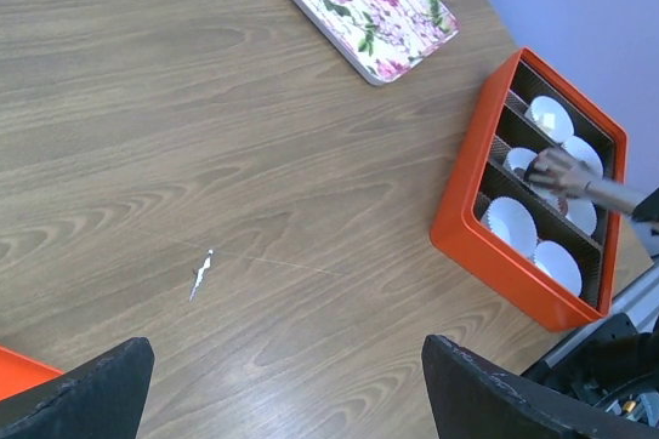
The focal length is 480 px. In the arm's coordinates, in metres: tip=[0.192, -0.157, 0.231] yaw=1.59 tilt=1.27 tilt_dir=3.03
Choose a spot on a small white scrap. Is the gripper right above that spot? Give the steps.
Small white scrap: at (206, 263)
Going straight down, the gripper lands at: (168, 417)
Offset right in the image ≈ 0.019 m
Offset up in the image ≈ 0.126 m
Image right, in the arm's axes = (cos(yaw), sin(yaw)) = (cos(1.59), sin(1.59)) = (-0.019, 1.000)
Image up, in the arm's axes = (-sin(yaw), cos(yaw)) = (-1.000, -0.019)
Move = offset right × image right + offset up × image up = 0.019 × (-0.019, 1.000) + 0.126 × (-1.000, -0.019) = (-0.126, 0.017) m
New position = tip + move = (0.192, -0.157) + (-0.126, 0.017) = (0.066, -0.140) m
Length of the move = √((-0.126)² + 0.017²) = 0.127 m
Lined up (within 0.02 m)? 0.127 ≥ 0.02, so no
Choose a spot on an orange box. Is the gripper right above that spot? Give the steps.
Orange box: at (458, 233)
Going straight down, the gripper lands at: (168, 417)
Offset right in the image ≈ 0.265 m
Offset up in the image ≈ 0.188 m
Image right, in the arm's axes = (cos(yaw), sin(yaw)) = (cos(1.59), sin(1.59)) = (-0.019, 1.000)
Image up, in the arm's axes = (-sin(yaw), cos(yaw)) = (-1.000, -0.019)
Move = offset right × image right + offset up × image up = 0.265 × (-0.019, 1.000) + 0.188 × (-1.000, -0.019) = (-0.193, 0.261) m
New position = tip + move = (0.192, -0.157) + (-0.193, 0.261) = (-0.001, 0.104) m
Length of the move = √((-0.193)² + 0.261²) = 0.325 m
Lined up (within 0.02 m)? 0.325 ≥ 0.02, so no
